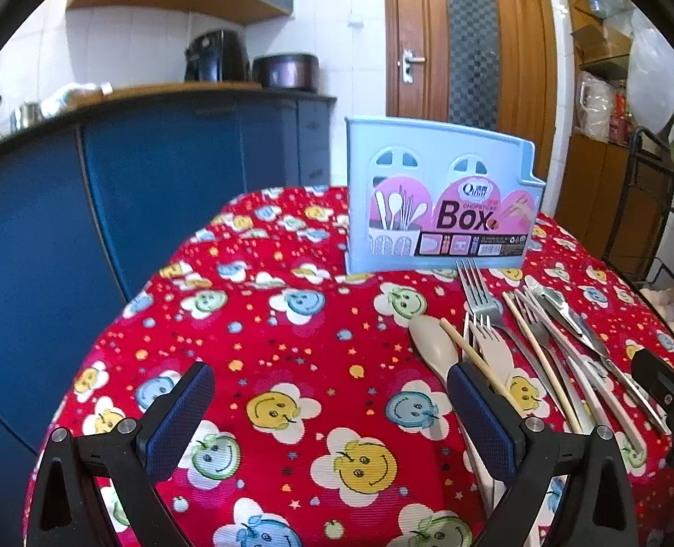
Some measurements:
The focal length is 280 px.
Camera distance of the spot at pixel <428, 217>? 0.22 m
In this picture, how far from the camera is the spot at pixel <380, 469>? 0.11 m
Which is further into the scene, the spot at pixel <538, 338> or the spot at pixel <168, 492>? The spot at pixel <538, 338>
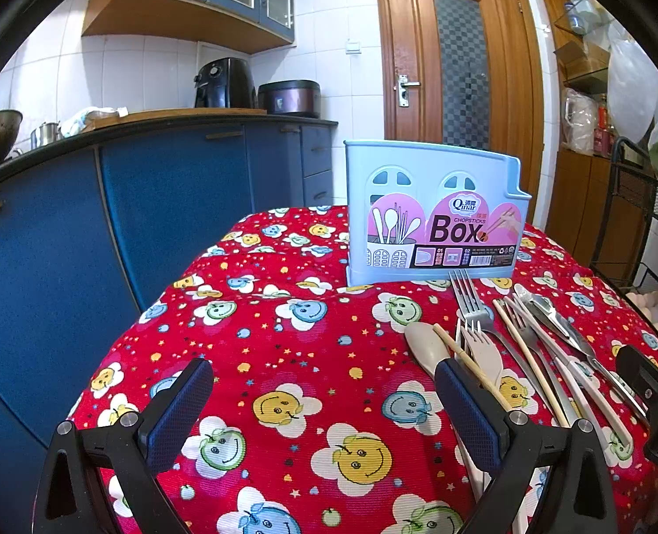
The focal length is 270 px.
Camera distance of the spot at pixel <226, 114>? 0.59 m
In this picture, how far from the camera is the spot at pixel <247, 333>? 0.19 m
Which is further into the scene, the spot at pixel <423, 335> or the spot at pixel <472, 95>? The spot at pixel <472, 95>
